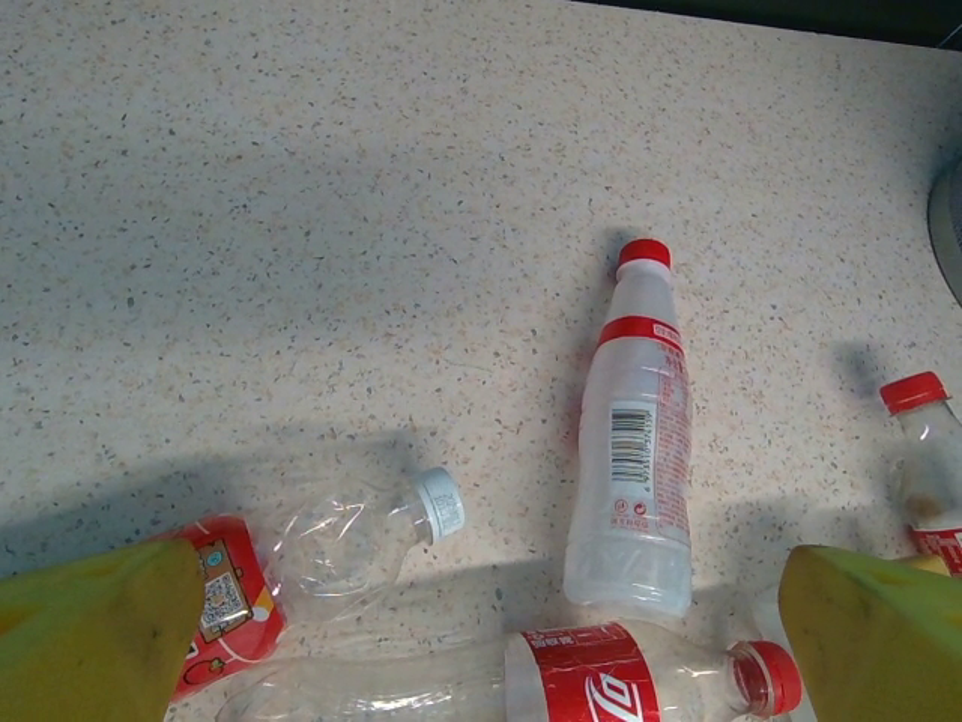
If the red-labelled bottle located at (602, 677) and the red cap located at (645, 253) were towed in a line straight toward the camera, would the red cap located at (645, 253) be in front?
no
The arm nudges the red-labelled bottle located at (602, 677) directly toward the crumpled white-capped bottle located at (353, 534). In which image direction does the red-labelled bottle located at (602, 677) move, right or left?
left
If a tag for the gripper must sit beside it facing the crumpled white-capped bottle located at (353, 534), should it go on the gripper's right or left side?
left
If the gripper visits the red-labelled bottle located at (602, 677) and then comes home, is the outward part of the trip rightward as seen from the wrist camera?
yes
